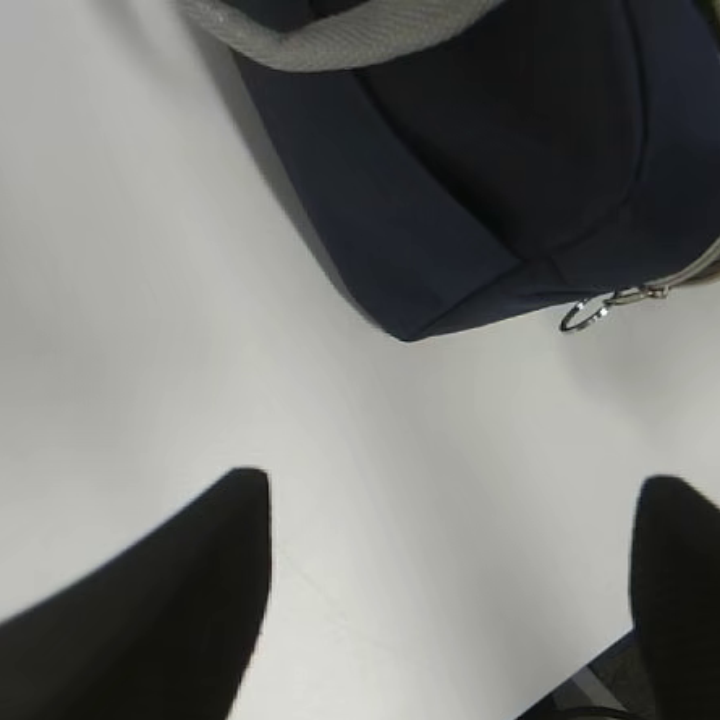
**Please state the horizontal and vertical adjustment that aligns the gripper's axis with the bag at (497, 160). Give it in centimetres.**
Move the gripper 1.0 centimetres right and 4.8 centimetres up.

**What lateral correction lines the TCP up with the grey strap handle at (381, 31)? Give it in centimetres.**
Probably 2.2 centimetres left.

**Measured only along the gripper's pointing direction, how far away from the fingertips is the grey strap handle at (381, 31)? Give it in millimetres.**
Looks like 133 millimetres.

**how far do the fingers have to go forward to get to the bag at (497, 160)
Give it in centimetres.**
Close to 13.0 centimetres.

